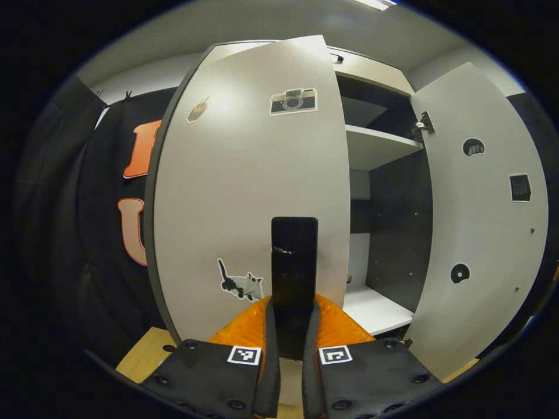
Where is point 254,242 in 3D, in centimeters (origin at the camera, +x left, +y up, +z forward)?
(2.4, -3.4, 16.9)

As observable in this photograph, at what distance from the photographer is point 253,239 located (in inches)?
6.64

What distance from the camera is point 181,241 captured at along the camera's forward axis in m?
0.171

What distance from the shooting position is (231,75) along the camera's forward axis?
18.2 cm

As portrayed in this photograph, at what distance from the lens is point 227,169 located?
0.170m

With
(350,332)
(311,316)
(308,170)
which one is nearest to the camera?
(350,332)

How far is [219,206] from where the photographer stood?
170mm

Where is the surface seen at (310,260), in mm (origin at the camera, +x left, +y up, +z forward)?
(-18, -34, 104)

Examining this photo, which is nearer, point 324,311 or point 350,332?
point 350,332

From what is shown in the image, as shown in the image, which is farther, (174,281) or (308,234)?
(174,281)

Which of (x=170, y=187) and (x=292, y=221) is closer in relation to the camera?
(x=292, y=221)

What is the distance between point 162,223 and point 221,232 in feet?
0.231

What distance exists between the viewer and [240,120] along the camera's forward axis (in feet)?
0.563

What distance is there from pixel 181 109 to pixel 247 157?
0.410 feet

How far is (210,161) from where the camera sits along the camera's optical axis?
17.2 cm

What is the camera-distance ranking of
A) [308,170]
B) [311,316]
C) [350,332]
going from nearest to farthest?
[350,332], [311,316], [308,170]

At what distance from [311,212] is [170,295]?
0.632 ft

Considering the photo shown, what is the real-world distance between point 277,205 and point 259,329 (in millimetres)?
113

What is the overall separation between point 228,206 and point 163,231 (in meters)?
0.082

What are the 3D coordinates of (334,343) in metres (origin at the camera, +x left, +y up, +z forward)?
(-0.026, -0.075, 0.066)

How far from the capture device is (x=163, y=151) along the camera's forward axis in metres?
0.175

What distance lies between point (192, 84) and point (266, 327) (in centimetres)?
31.2

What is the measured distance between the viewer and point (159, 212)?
0.172m
